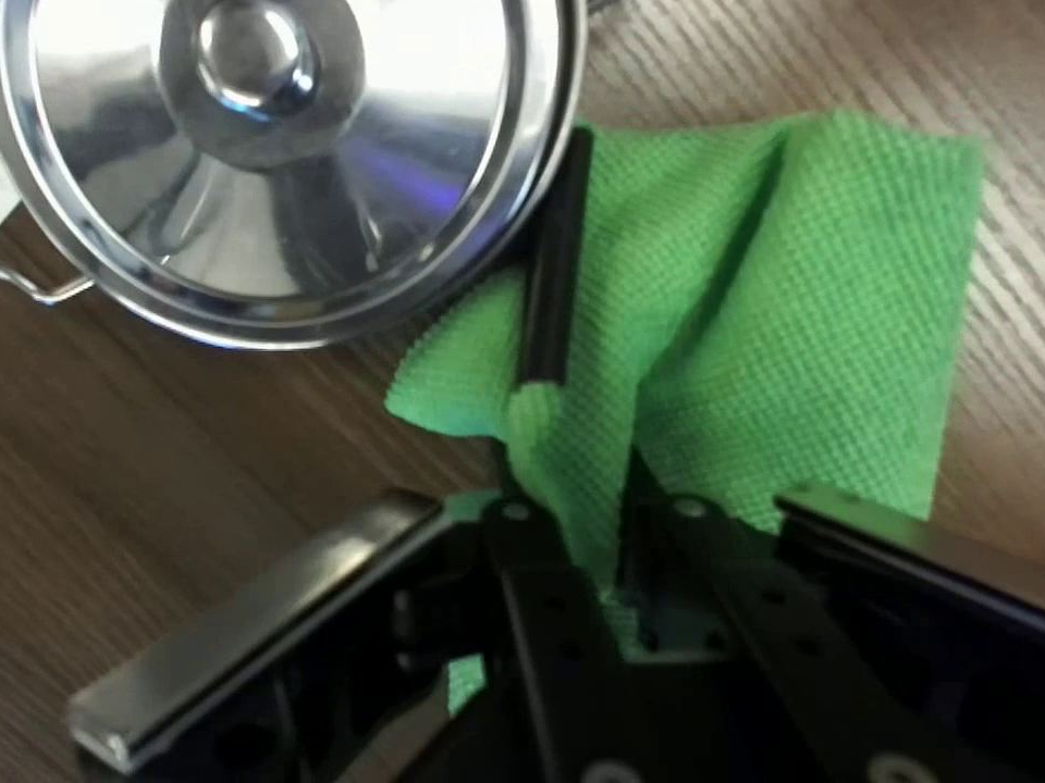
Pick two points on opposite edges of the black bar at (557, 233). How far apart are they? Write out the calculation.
Physical span ≈ 4.5 cm
Edge pixels: (539, 383), (570, 135)
Span in pixels = √((570 - 539)² + (383 - 135)²) = 250 px
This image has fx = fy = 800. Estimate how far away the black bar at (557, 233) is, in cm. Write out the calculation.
Distance = focal length × physical span / span in pixels = 800 × 4.5 / 250 = 14.4 cm
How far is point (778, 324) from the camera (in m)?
0.146
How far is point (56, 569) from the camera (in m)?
0.197
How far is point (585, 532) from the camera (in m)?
0.142
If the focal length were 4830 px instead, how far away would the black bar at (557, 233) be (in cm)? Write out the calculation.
Distance = focal length × physical span / span in pixels = 4830 × 4.5 / 250 = 86.9 cm
